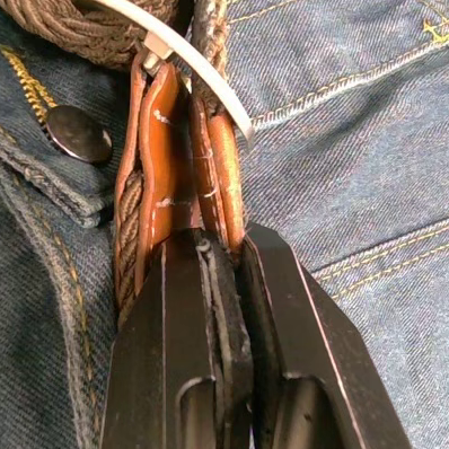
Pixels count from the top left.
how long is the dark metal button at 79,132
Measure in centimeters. 1.6 centimeters end to end.
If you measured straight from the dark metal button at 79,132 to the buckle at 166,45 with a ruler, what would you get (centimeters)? Roughly 2.7 centimeters in a straight line.
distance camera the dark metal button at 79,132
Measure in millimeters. 94 millimeters.
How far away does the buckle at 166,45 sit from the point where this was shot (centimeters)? Maybe 8.2 centimeters.
